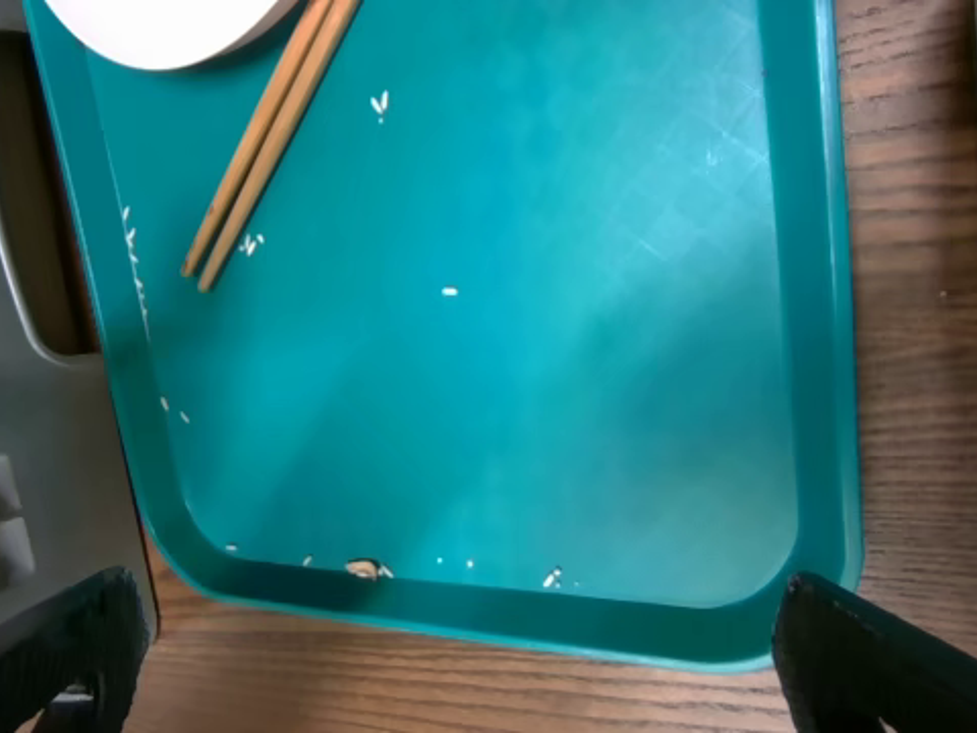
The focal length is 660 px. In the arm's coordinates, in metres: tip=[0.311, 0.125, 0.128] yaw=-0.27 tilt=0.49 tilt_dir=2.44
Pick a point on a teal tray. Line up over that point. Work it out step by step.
Teal tray: at (581, 418)
Going straight down, the gripper lands at: (638, 389)
Gap right in the image ≈ -0.018 m
Gap up in the image ≈ -0.012 m
Image right, in the arm's axes = (cos(yaw), sin(yaw)) = (cos(-0.27), sin(-0.27)) = (0.964, -0.267)
Image up, in the arm's axes = (-sin(yaw), cos(yaw)) = (0.267, 0.964)
Move = gap right · image right + gap up · image up = -0.018 · (0.964, -0.267) + (-0.012) · (0.267, 0.964) = (-0.021, -0.007) m
New position = tip + move = (0.311, 0.125) + (-0.021, -0.007) = (0.290, 0.118) m
Distance to move = √((-0.021)² + (-0.007)²) = 0.022 m
Lined up before moving (within 0.02 m)? 0.022 ≥ 0.02, so no
